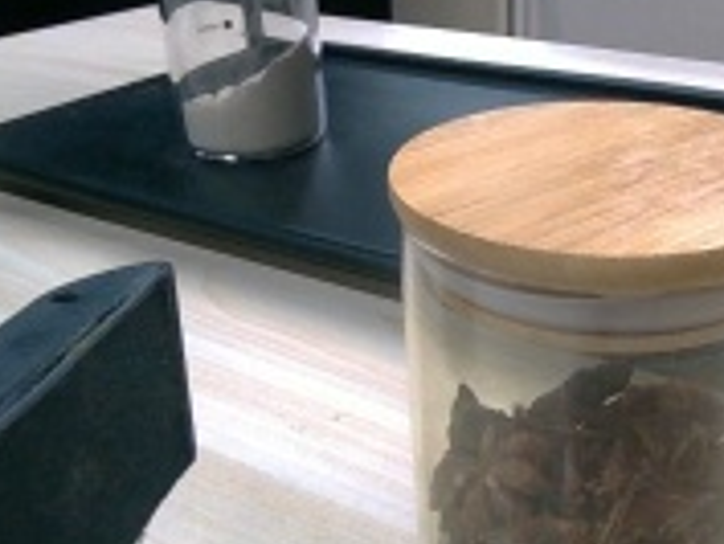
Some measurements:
### Between the surface at column 456, row 308 and the star-anise jar near column 603, row 394, what's the distance (inches)?
around 0.9 inches

### From where this photo was taken, how far away is the star-anise jar near column 603, row 394 (inches)?
around 4.6 inches

### The surface at column 255, row 63 or the surface at column 488, row 182: which one is nearer the camera?
the surface at column 488, row 182

### Can you estimate how far the surface at column 513, row 472 is from the surface at column 427, row 67 (inches)?
around 13.9 inches

### Work out how far the surface at column 280, row 398 is from the camera's viewpoint. Measure in inches.
around 9.2 inches

